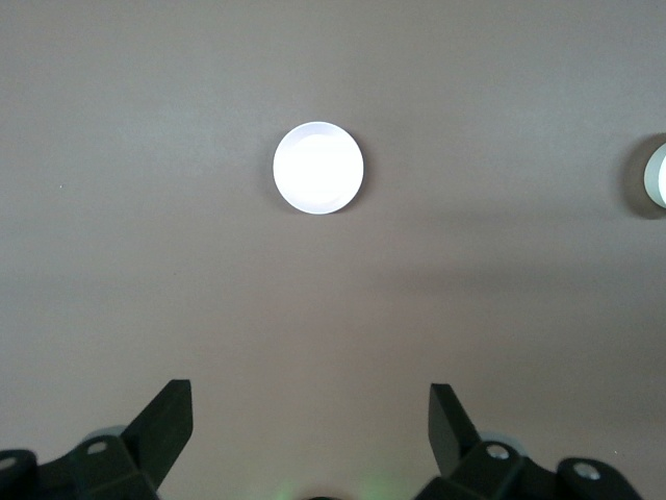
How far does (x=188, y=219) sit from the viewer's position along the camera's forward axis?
59.7 cm

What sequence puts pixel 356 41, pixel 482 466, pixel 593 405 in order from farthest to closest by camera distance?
pixel 593 405, pixel 356 41, pixel 482 466

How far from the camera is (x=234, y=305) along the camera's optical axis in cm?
62.2

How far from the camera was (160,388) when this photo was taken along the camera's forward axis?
0.65 meters

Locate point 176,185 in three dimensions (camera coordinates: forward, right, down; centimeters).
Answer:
(58.8, -23.4, -10.0)

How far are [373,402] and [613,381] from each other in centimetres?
37.6

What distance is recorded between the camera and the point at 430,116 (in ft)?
1.83

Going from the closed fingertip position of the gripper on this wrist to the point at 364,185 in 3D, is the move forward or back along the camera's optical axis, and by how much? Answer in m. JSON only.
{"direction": "forward", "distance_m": 0.416}

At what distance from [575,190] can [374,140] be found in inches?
11.68

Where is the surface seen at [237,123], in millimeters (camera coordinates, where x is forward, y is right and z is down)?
(568, -139, -185)

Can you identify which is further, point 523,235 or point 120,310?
point 120,310

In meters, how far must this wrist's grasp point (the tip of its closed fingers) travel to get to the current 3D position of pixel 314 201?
0.43

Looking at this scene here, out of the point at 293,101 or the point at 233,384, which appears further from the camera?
the point at 233,384

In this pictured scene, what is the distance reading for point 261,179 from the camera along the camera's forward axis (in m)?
0.58

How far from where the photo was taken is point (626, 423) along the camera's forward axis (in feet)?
2.08

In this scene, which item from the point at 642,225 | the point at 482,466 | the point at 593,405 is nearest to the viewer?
the point at 482,466

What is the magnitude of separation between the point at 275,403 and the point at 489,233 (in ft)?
1.40

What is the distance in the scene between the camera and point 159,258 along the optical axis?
0.61 meters

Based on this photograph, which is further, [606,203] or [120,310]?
[120,310]

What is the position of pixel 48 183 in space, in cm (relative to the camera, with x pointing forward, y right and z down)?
(59.2, -42.7, -10.5)

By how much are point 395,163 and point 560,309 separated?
1.094ft

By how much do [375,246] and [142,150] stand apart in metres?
0.36

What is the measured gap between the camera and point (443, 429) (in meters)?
0.13

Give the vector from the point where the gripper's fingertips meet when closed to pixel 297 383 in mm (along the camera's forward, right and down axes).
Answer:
(480, -52, 144)

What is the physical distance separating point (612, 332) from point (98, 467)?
702 millimetres

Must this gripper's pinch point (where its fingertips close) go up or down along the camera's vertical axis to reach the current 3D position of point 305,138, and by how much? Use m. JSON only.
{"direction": "up", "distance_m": 0.222}

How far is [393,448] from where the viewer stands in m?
0.66
